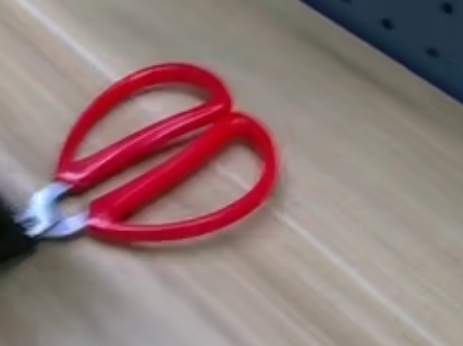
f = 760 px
Quick one: is the red-handled scissors under 20 cm wide?

Yes

If I'm looking through this camera, how far away is the red-handled scissors? (Unit: cm)

Roughly 34.2 cm

